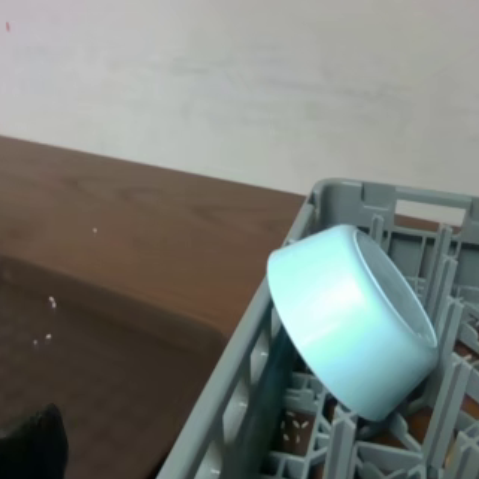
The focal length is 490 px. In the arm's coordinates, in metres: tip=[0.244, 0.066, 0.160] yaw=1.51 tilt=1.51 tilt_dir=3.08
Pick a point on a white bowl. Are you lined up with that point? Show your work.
White bowl: pixel (352, 321)
Going straight down, the gripper lands: below the image
Gap right in the image ~ 0.022 m
Gap up in the image ~ 0.131 m
Image right, in the arm's axes = (cos(yaw), sin(yaw)) = (cos(1.51), sin(1.51)) = (0.061, 0.998)
Image up, in the arm's axes = (-sin(yaw), cos(yaw)) = (-0.998, 0.061)
Move = gap right * image right + gap up * image up = 0.022 * (0.061, 0.998) + 0.131 * (-0.998, 0.061) = (-0.129, 0.030) m
Target = tip + move = (0.244, 0.066) + (-0.129, 0.030) = (0.115, 0.096) m
Distance to move = sqrt((-0.129)**2 + 0.030**2) = 0.132 m
Lined up (within 0.02 m)? 0.132 >= 0.02, so no
